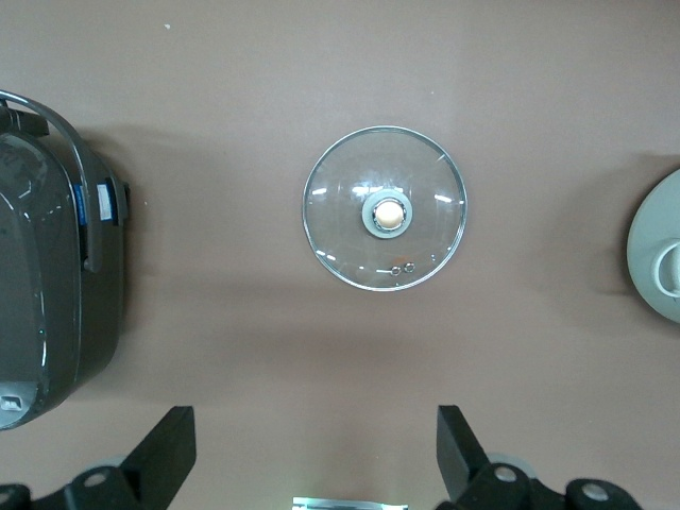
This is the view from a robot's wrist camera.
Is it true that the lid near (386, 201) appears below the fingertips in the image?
no
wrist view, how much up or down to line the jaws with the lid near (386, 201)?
4.2 inches up
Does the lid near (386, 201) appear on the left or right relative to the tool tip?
right
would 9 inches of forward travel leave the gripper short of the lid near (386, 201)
yes
